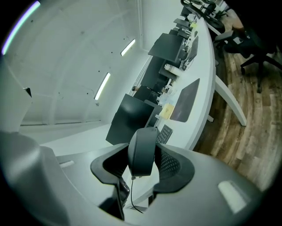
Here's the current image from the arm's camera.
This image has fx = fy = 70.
I need to know: is pixel <189, 161> over 0.8 inches from the camera? -> Yes
From where this photo was taken, how far away is pixel <104, 55>? In inches, please. -> 74.1 inches
For this photo, is pixel <191, 160> or pixel <144, 168> closer to the camera? -> Pixel <191, 160>
From where this photo was taken, how far away is pixel <147, 168>? In inches, please. -> 2.8 inches
Using depth, how far is pixel <147, 168> from pixel <104, 55>? In inches, please. -> 124.4 inches
